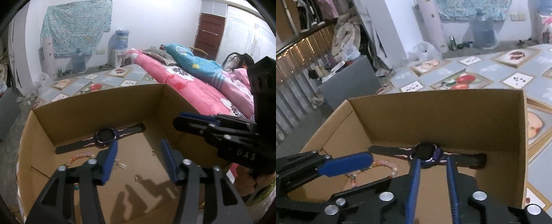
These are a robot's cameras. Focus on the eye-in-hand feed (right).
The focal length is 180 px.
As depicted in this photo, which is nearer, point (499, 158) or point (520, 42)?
point (499, 158)

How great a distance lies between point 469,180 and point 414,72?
541 mm

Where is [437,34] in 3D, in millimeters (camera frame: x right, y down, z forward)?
(256, -925, 1941)

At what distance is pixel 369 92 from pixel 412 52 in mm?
632

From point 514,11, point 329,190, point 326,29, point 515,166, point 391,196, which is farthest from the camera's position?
point 326,29

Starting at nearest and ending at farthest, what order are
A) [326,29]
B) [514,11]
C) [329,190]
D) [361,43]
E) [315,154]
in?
[315,154] < [329,190] < [514,11] < [361,43] < [326,29]

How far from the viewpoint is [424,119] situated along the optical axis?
0.871ft

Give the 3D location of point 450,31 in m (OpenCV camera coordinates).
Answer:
(0.429, -1.002, 1.998)

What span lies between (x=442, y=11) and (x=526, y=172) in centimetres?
220.0

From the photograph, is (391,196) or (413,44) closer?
(391,196)

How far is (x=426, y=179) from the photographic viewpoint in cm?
25.2

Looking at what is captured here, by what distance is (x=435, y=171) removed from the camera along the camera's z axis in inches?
10.17

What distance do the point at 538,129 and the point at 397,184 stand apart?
249mm

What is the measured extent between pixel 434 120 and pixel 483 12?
1973 mm

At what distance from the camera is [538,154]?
20.1 centimetres

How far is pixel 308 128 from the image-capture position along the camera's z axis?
1.845m

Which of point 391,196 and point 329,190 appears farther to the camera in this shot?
point 329,190

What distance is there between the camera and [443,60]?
595 mm

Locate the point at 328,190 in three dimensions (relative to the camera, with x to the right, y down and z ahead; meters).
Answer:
(-0.152, 0.133, 0.262)

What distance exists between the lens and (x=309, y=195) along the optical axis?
22.7cm

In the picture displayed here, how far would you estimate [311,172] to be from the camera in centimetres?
15.0

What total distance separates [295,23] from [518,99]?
2849 millimetres

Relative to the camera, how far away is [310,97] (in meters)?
2.312
